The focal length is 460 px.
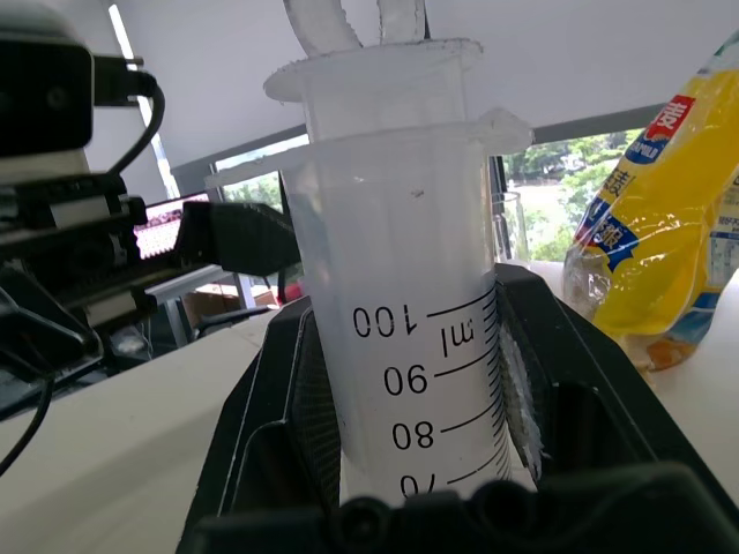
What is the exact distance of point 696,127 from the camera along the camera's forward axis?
240mm

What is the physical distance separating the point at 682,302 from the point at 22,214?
12.26 inches

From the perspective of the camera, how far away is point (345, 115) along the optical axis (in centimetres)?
7.2

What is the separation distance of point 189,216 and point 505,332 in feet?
0.45

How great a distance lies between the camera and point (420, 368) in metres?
0.07

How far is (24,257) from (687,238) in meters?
0.30

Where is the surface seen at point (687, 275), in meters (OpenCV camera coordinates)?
(0.181, -0.001, 0.250)

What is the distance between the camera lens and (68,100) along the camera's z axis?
0.14 m

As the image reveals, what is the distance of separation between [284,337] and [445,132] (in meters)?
0.04

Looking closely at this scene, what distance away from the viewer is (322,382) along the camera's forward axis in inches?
3.15

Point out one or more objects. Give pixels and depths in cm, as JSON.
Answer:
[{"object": "syringe barrel", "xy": [403, 300], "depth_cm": 7.1}]

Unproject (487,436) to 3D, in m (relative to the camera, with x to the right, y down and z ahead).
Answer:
(0.023, 0.029, 0.083)

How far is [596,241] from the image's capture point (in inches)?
11.30

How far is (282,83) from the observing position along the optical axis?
0.241 ft

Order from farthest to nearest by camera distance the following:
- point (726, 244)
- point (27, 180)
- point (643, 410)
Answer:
point (726, 244), point (27, 180), point (643, 410)

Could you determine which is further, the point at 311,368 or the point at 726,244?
the point at 726,244

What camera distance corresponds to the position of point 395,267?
0.07m

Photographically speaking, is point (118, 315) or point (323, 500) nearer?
point (323, 500)
